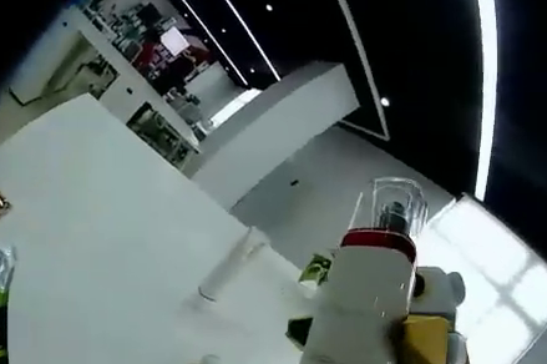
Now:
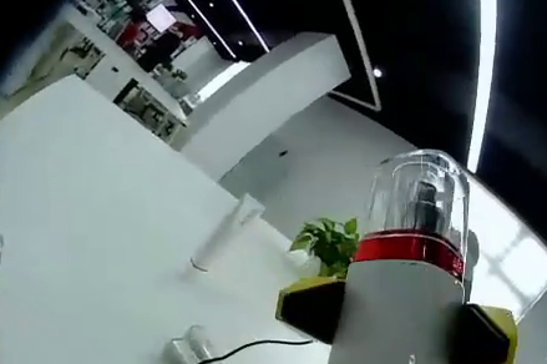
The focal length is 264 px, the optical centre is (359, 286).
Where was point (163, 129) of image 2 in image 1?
[176, 153]
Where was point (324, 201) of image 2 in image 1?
[335, 232]
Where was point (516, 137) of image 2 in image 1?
[521, 163]
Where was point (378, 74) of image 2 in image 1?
[385, 103]
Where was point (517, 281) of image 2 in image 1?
[527, 308]
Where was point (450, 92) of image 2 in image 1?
[457, 121]
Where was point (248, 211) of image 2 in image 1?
[255, 242]
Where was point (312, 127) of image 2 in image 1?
[322, 157]
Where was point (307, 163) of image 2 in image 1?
[317, 194]
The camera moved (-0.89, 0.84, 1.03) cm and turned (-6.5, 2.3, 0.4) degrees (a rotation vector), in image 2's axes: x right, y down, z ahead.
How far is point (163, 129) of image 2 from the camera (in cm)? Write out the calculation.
In image 1: (176, 153)
Lens distortion: too large to triangulate
Depth ≈ 229.4 cm
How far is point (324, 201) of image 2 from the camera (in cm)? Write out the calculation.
In image 1: (335, 232)
Lens distortion: small
With the camera's turn undone = (335, 232) rotated by (6.5, -2.3, -0.4) degrees = (323, 200)
Disparity in x = 323 - 324 = -1 px, too small to triangulate
Depth ≈ 299.7 cm
